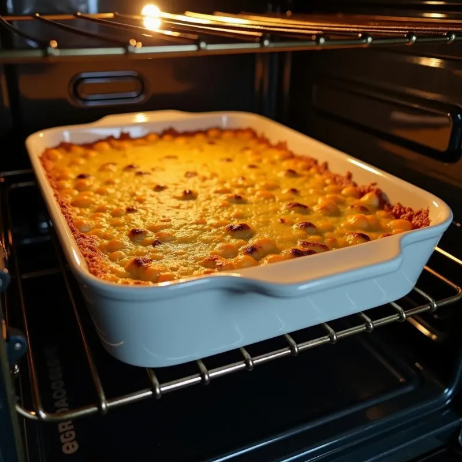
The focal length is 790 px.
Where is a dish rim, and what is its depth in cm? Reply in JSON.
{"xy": [236, 275], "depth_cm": 46.8}
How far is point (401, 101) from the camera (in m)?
0.616
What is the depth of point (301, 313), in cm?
51.0
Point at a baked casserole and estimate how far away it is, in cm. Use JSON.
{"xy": [208, 203], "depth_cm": 62.7}
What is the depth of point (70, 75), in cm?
68.9
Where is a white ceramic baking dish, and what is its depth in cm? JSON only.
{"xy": [245, 290], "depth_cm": 46.8}
